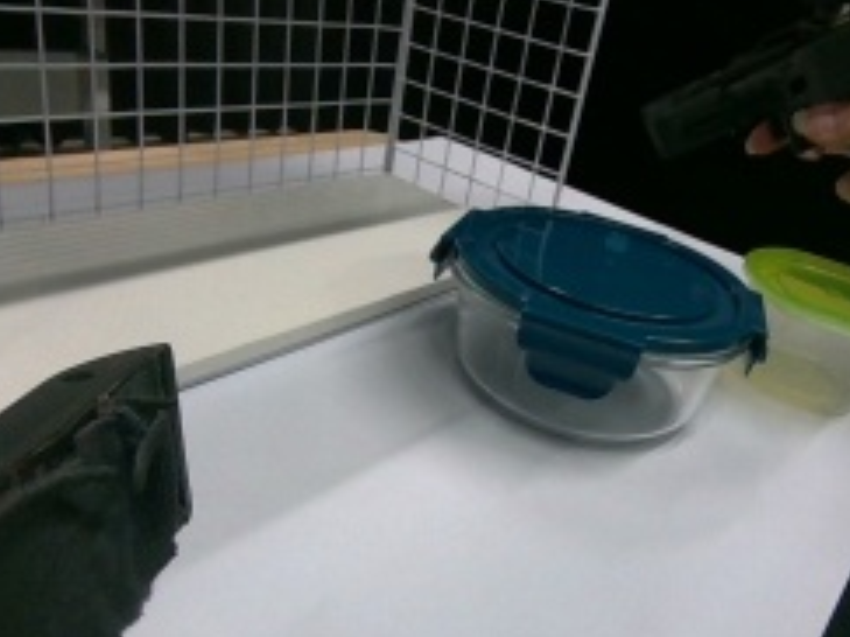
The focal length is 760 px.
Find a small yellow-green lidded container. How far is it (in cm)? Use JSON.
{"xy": [830, 288], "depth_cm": 43.5}
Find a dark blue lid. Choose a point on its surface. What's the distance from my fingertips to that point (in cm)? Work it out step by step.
Where the fingertips would meet: pixel (551, 400), depth ≈ 11.4 cm
Dark blue lid: pixel (596, 288), depth ≈ 33.8 cm
Forward = object depth - fingertip depth = 33.8 - 11.4 = 22.4 cm
Right of the fingertips ≈ 3.9 cm
Down from the fingertips ≈ -3.5 cm
Straight-line distance = √(forward² + right² + down²) = √(22.4² + 3.9² + (-3.5)²) = 23.0 cm
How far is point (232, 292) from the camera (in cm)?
37.8
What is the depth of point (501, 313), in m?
0.315
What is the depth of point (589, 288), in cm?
33.6
